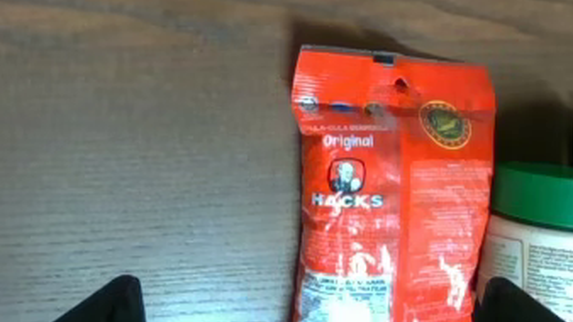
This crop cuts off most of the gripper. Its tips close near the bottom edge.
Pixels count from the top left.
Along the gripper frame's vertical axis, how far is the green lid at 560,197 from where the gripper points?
Move the gripper 2.9 inches down.
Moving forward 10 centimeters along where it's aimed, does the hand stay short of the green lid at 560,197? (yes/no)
Yes.
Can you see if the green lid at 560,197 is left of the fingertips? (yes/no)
No.
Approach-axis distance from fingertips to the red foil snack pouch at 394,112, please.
6.6 inches in the pointing direction.
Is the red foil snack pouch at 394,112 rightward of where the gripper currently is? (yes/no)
Yes.
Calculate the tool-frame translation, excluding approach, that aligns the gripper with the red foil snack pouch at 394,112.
Move 1.7 inches right and 1.7 inches down.
